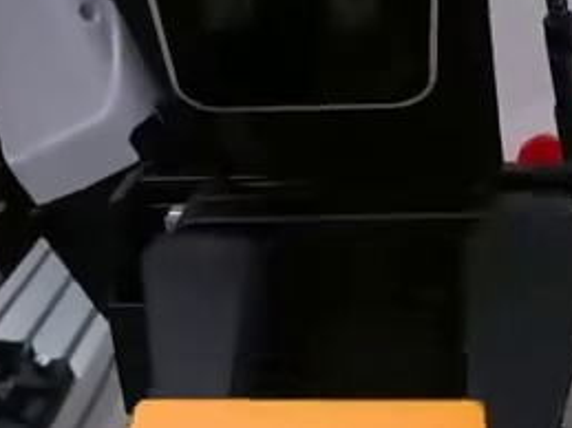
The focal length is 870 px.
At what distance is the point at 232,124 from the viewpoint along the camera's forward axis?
0.519ft

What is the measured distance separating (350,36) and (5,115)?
15.7cm

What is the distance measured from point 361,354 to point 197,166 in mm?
53

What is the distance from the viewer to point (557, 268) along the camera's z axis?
0.433 ft

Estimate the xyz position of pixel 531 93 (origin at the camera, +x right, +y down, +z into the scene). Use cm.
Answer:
(22.7, -11.1, 78.9)

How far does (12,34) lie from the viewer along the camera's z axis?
0.243 m

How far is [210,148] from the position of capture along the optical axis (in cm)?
16.3

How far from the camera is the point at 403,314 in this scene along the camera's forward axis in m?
0.144

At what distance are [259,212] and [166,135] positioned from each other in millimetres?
95

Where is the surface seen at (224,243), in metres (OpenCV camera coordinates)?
(-0.010, 0.005, 0.144)

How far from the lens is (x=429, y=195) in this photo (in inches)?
5.95

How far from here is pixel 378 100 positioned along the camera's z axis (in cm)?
13.4

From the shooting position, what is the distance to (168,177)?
0.554ft

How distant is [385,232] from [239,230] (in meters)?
0.025

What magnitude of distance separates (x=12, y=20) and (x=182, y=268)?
0.433 ft

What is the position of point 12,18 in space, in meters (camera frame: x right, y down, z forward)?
(-0.076, -0.054, 0.241)

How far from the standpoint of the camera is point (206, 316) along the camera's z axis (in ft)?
0.434

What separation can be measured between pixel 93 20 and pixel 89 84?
18 mm
